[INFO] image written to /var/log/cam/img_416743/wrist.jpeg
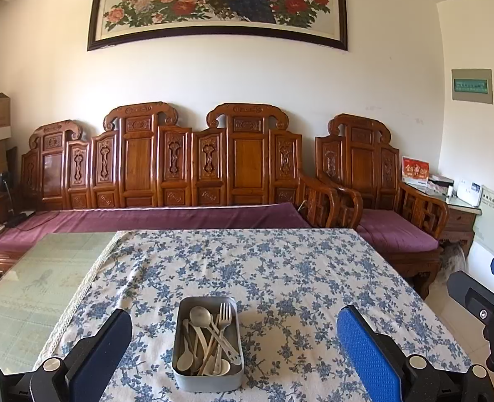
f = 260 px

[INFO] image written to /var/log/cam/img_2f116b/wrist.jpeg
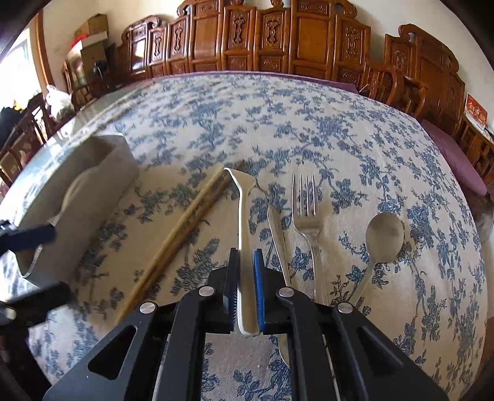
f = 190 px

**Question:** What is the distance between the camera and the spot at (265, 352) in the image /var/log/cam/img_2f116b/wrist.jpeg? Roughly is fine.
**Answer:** 10 cm

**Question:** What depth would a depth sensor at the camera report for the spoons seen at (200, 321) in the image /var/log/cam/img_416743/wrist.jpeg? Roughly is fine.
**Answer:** 48 cm

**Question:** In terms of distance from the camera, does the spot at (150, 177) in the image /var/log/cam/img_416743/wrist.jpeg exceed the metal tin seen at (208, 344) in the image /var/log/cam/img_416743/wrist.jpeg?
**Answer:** yep

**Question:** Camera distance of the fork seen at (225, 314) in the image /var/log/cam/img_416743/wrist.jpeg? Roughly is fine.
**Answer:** 51 cm

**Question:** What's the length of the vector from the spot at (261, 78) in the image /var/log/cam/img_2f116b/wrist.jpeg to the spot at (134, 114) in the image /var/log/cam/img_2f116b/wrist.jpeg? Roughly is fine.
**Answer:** 37 cm

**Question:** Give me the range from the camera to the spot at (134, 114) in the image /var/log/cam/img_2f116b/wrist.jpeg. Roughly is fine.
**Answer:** 36 cm

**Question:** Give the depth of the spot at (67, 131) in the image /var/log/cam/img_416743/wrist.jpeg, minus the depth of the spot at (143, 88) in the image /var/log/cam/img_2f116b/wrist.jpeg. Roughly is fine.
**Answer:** 93 cm

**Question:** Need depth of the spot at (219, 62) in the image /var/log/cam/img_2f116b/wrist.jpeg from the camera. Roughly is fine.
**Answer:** 99 cm

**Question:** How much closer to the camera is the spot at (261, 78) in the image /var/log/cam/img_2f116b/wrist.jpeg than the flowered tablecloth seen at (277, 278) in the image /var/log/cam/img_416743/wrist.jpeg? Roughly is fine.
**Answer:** 22 cm

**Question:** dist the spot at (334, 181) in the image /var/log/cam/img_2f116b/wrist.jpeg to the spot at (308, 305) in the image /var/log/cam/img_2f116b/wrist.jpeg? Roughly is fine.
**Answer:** 16 cm

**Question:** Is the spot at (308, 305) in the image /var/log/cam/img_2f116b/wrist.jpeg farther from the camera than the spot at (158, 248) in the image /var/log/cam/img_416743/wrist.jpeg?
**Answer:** nope

